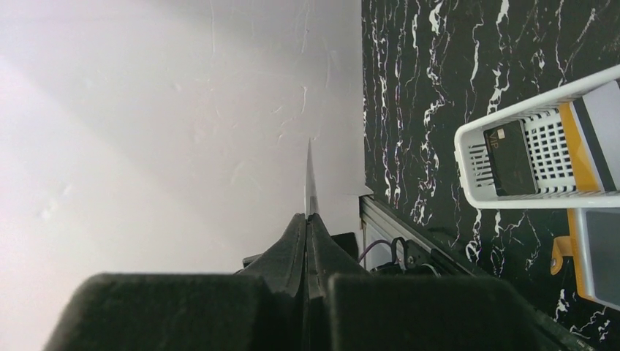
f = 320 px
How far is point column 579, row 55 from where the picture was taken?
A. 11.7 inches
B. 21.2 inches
A
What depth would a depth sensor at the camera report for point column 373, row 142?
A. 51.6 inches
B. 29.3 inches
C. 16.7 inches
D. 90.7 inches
B
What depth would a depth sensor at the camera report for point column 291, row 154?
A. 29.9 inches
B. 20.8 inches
A
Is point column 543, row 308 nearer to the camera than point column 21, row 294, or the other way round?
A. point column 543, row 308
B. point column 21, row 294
A
